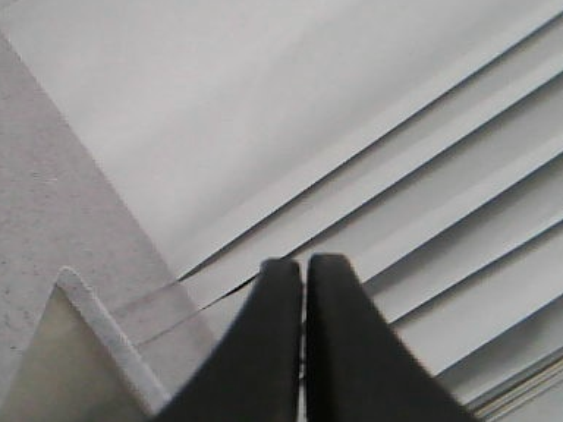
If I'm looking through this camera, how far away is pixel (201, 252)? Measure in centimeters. Approx. 68.3 centimeters
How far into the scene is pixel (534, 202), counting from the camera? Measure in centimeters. Approx. 68.9 centimeters
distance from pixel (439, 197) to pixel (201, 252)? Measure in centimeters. Approx. 23.0 centimeters
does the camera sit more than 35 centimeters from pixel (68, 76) Yes
